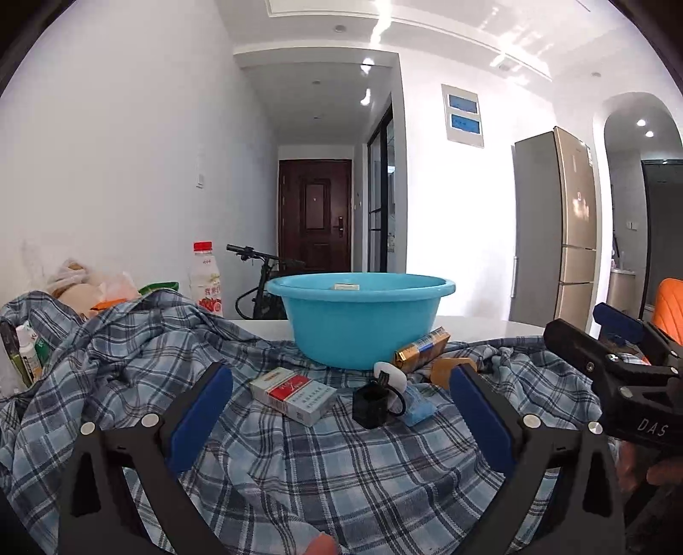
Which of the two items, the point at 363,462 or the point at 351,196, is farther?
the point at 351,196

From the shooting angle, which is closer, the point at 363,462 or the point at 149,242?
the point at 363,462

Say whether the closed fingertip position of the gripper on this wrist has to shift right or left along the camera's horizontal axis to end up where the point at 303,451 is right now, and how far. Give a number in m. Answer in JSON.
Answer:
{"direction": "left", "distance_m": 0.034}

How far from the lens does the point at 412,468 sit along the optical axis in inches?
7.42

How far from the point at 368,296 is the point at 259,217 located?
2823 mm

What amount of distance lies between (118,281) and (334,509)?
19.08 inches

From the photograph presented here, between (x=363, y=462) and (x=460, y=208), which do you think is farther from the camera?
(x=460, y=208)

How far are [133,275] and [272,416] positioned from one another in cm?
85.6

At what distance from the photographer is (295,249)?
4.246 meters

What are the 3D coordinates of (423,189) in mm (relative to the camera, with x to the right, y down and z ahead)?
(540, -649, 1578)

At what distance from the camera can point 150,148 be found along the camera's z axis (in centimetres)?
72.5

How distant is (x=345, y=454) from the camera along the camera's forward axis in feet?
0.676

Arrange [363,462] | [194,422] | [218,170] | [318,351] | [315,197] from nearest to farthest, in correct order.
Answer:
[194,422], [363,462], [318,351], [218,170], [315,197]

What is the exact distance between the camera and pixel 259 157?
259.5 cm

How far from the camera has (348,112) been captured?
267.4 centimetres

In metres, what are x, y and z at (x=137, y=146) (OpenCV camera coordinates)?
(-0.750, -0.525, 0.636)

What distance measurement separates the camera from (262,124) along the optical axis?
8.262 feet

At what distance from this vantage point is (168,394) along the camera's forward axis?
22.0 cm

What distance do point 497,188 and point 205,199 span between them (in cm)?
199.7

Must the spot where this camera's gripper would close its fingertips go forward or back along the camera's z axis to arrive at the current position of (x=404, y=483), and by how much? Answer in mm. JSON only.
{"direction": "forward", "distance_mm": 39}

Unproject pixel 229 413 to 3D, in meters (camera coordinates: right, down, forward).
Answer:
(-0.123, 0.137, 0.246)

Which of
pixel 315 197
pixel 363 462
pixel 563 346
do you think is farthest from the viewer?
pixel 315 197

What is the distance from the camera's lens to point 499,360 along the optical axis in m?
0.311

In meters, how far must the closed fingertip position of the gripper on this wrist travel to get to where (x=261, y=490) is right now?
0.121

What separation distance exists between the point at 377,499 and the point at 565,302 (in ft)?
6.001

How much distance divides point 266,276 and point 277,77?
189.9 centimetres

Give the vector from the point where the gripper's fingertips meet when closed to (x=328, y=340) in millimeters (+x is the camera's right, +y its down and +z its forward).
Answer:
(-16, 33, 208)
